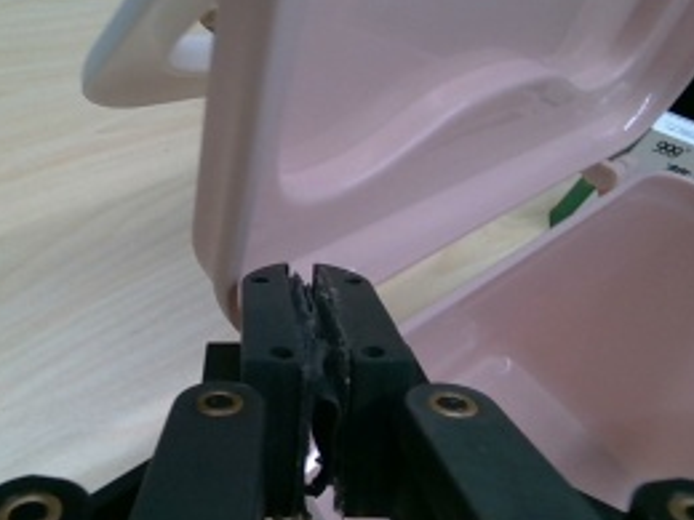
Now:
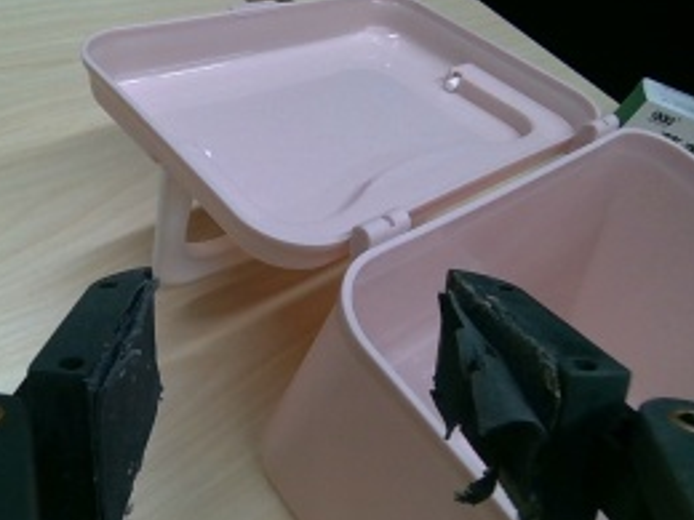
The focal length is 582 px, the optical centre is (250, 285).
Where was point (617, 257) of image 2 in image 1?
[640, 320]
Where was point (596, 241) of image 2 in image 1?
[613, 301]
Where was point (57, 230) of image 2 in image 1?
out of view
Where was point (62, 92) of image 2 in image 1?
out of view
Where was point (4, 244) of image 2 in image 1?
out of view
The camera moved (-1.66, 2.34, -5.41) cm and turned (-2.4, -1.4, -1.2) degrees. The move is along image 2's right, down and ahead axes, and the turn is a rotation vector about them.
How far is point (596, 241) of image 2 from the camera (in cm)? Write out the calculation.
Same point in image 1: (613, 301)
Lens distortion: small
Without the rotation = (613, 301) rotated by (2.4, 1.4, 1.2) degrees = (633, 285)
Parallax in y = 285 - 241 = 44 px
Pixels from centre = 285 - 285 = 0 px
Depth = (focal length · move down - pixels from centre · move ahead) / parallax = (582 · 2.34 - 0 · (-5.41)) / 44 = (1361.88 - 0) / 44 = 1361.88 / 44 = 31.0 cm
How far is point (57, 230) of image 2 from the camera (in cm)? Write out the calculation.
Same point in image 1: out of view, so can't triangulate
Depth by eye ≈ 31.8 cm
